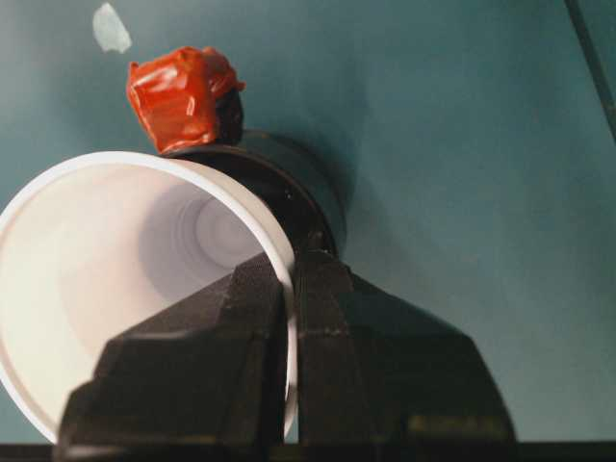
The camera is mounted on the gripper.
Question: Distance of the cup at pixel (x=115, y=251) relative to the spot at (x=172, y=87)?
Answer: 0.046 m

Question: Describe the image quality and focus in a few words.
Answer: Slightly soft and grainy, with dim lighting.

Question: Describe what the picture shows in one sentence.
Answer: A dark gripper is at a white cup over a dark round container with a shiny orange-red wrapped piece on its side, on a teal surface.

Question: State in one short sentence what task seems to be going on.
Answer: The gripper seems to be placing a white cup into, or lifting it out of, a dark round holder.

Question: The cup at pixel (x=115, y=251) is how far from the camera?
Answer: 0.159 m

Question: Given the spot at (x=172, y=87) and the spot at (x=452, y=314), return the one farther from the camera.
Answer: the spot at (x=452, y=314)

